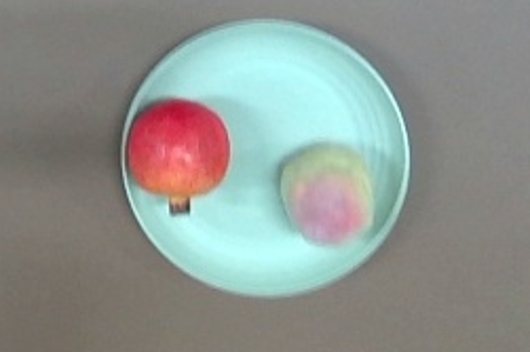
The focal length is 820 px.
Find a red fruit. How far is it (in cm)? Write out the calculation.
Position in the image: (180, 140)
Edges: (141, 113), (214, 186)
Size in pixels = sqrt((214 - 141)**2 + (186 - 113)**2) = 103 px
True size ~ 7.8 cm
Distance = focal length * true size / size in pixels = 820 * 7.8 / 103 = 62.1 cm
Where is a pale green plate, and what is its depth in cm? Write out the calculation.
Position in the image: (288, 87)
Edges: (265, 22), (265, 296)
Size in pixels = 296 - 22 = 274 px
True size ~ 22.4 cm
Distance = focal length * true size / size in pixels = 820 * 22.4 / 274 = 67.0 cm
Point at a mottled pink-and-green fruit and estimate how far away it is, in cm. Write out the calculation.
Position in the image: (326, 178)
Edges: (327, 146), (327, 243)
Size in pixels = 243 - 146 = 97 px
True size ~ 7.2 cm
Distance = focal length * true size / size in pixels = 820 * 7.2 / 97 = 60.9 cm
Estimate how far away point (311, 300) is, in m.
0.687
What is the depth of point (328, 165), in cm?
61.0
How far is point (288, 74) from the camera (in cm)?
64.2
